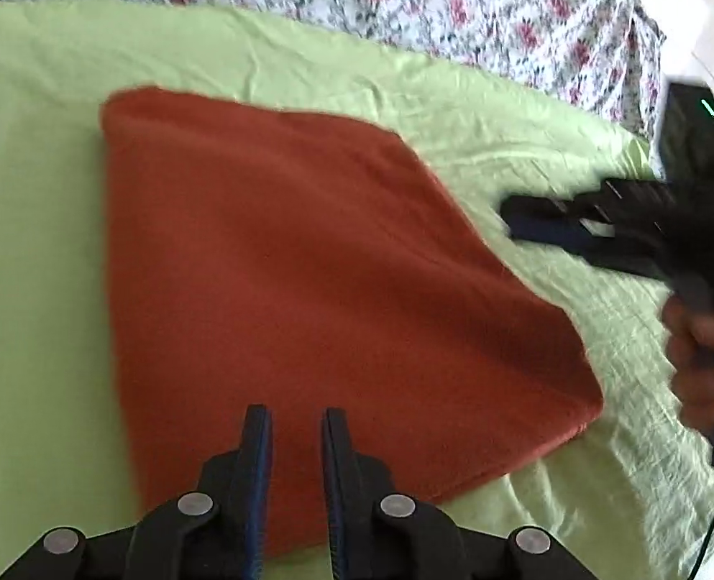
Of the pair the surface at column 553, row 25 and the surface at column 321, row 291, the one farther out is the surface at column 553, row 25.
A string stretched from the surface at column 661, row 358 to the surface at column 631, row 269 would measure 0.177 meters.
The surface at column 661, row 358 appears at a camera distance of 0.313 meters.
The 3D distance between the surface at column 644, row 338 and the surface at column 321, row 291 comes to 0.292 meters.
The straight-line distance between the surface at column 431, row 14 and the surface at column 324, row 137 is 0.441 meters.
The additional distance from the camera to the surface at column 644, row 338, beyond the surface at column 631, row 269, is 0.125 meters.
